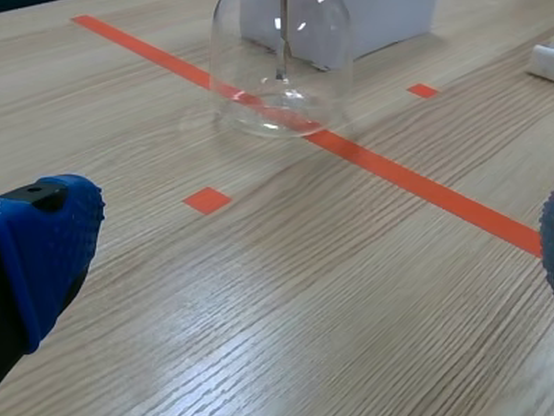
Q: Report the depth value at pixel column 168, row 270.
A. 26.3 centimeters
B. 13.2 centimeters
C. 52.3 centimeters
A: A.
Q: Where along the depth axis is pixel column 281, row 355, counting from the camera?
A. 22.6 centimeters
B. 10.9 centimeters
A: A.
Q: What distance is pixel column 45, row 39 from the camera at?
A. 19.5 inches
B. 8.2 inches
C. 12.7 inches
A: A.
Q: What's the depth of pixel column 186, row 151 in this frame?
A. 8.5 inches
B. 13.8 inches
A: B.
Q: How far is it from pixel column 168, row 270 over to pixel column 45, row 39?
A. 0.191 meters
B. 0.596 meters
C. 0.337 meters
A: C.
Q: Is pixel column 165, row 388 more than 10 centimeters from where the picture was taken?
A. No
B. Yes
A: B.
